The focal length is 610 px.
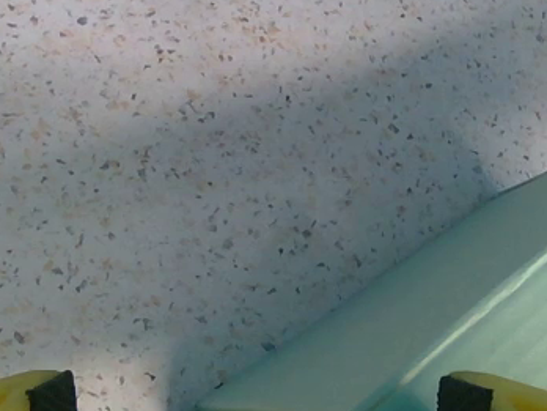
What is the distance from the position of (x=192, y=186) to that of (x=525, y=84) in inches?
6.43

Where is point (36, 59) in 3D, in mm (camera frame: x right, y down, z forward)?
(-77, -47, 193)

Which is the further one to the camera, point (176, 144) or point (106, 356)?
point (176, 144)

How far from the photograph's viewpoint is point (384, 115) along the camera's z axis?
0.787ft

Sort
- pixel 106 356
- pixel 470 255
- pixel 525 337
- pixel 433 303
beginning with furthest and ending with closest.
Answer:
pixel 106 356 > pixel 470 255 > pixel 433 303 > pixel 525 337

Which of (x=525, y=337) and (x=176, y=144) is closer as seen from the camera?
(x=525, y=337)

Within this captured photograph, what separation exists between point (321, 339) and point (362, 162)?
8.6cm

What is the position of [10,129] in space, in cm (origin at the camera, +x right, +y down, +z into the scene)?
(-8.1, -2.3, 18.5)

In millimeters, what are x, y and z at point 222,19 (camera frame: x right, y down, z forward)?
(-19, -69, 223)

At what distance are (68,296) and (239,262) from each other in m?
0.055

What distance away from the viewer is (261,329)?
199 millimetres

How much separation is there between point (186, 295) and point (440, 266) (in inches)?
3.07

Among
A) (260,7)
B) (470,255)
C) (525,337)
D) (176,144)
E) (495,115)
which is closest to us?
(525,337)

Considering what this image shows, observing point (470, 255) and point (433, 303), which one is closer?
point (433, 303)

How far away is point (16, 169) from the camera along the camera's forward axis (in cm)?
18.2

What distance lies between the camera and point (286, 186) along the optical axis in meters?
0.216

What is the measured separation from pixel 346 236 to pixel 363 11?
0.096 metres

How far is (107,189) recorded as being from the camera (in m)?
0.191

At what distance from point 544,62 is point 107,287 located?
8.65 inches

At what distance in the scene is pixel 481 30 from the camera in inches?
10.72

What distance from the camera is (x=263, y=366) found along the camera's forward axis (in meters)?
0.178

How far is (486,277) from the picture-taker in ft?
0.411

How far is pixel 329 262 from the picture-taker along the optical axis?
8.46 inches
